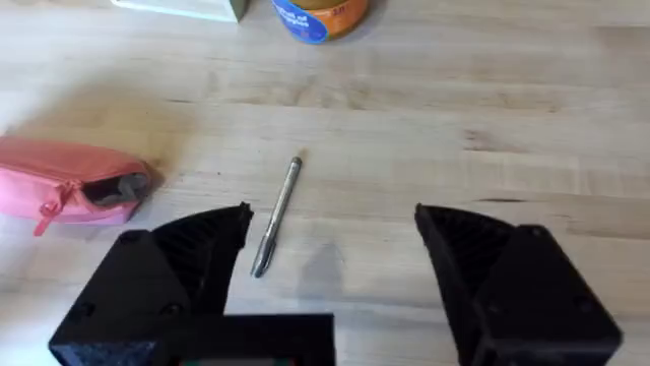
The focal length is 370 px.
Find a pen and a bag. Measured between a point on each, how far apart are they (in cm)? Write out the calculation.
Pen: pixel (276, 216), depth ~ 41.2 cm
Bag: pixel (61, 188), depth ~ 35.3 cm
Offset across the image ~ 19.9 cm
Depth offset = 41.2 - 35.3 = 5.9 cm
Distance = sqrt(offset across the image**2 + depth offset**2) = sqrt(19.9**2 + 5.9**2) = 20.8 cm
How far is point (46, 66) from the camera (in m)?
0.494
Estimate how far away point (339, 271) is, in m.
0.399
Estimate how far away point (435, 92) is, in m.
0.457
